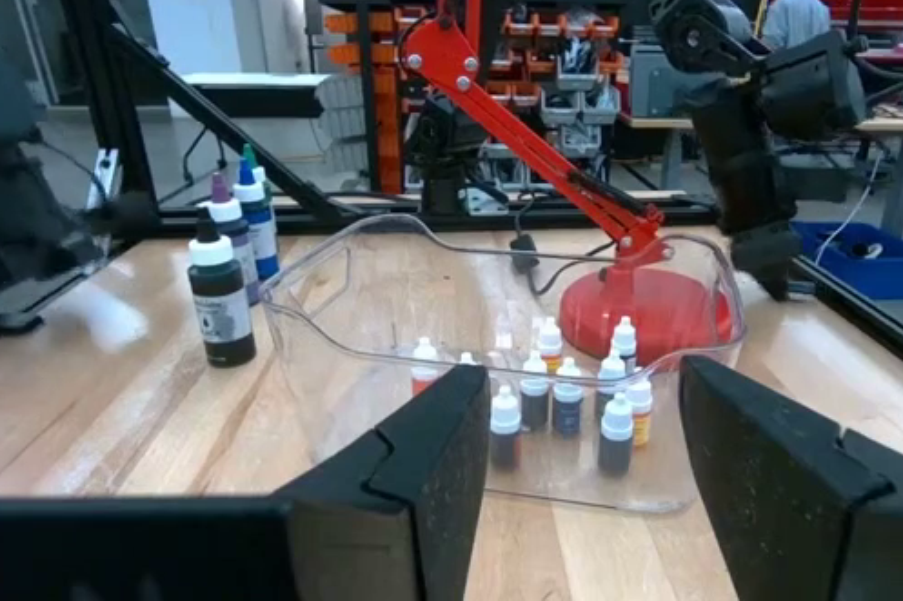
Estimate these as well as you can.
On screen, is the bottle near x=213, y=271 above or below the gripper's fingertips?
The bottle near x=213, y=271 appears above the gripper's fingertips in the camera image.
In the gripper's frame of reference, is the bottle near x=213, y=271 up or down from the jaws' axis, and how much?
For the arm to point straight at the bottle near x=213, y=271, its up/down shift in gripper coordinates is 8.7 cm down.
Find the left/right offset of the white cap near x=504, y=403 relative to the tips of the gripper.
2.3 cm to the left to line up with the white cap near x=504, y=403.
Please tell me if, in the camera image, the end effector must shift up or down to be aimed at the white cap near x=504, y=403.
Down from the camera's view.
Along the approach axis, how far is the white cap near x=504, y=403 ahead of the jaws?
Roughly 15.7 cm.
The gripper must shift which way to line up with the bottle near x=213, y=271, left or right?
Easy: left.
